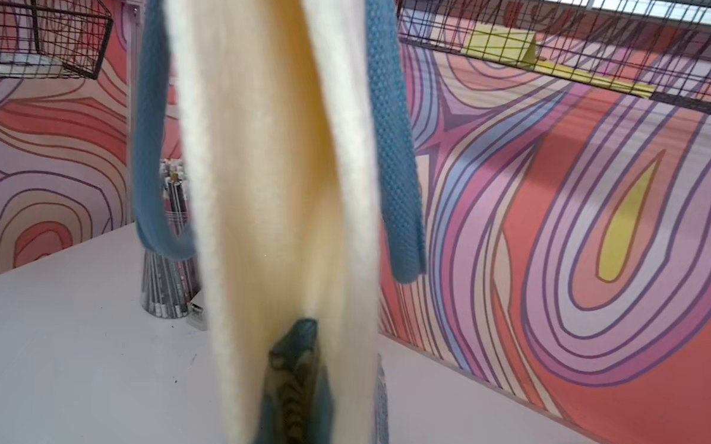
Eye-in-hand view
range to the surface at x=660, y=124 ... 0.48 m
nearest pick (the surface at x=21, y=145, the surface at x=91, y=439) ... the surface at x=91, y=439
farther object (the surface at x=430, y=275 | the surface at x=559, y=34) ... the surface at x=430, y=275
the surface at x=559, y=241 distance from lens ... 0.54 m
